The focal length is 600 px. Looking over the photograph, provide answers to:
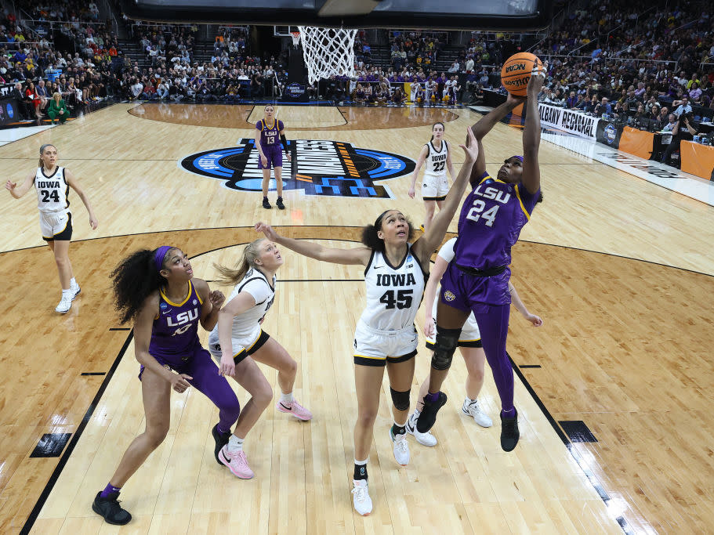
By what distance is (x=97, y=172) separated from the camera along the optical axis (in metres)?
11.8

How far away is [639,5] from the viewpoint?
83.2 feet

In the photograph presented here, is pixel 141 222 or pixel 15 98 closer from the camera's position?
pixel 141 222

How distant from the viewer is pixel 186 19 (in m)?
2.14

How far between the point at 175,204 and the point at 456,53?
2427 centimetres

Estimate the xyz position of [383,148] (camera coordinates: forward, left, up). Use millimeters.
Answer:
(15148, -672, 3013)

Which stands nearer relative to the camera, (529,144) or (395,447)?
(529,144)

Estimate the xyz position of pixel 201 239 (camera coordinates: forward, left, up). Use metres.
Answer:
(8.24, 2.14, 0.39)

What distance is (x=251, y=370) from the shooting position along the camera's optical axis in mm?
3775

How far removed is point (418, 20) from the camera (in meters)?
2.26

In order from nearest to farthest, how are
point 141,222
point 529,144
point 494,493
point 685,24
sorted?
point 529,144
point 494,493
point 141,222
point 685,24

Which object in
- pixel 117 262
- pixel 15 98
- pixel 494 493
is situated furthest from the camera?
pixel 15 98

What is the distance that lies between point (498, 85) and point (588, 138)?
26.7 ft

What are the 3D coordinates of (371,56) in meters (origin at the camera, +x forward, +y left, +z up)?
(27.93, -0.69, 9.83)

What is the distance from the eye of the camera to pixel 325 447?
13.8 ft

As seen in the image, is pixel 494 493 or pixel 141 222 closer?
pixel 494 493

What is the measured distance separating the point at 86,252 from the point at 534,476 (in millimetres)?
6128

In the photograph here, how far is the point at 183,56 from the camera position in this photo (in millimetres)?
27577

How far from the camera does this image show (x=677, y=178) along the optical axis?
512 inches

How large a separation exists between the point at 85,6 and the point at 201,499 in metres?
31.7

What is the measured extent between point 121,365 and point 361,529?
2769mm

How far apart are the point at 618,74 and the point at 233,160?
14885 mm

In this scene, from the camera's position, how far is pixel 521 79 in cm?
337
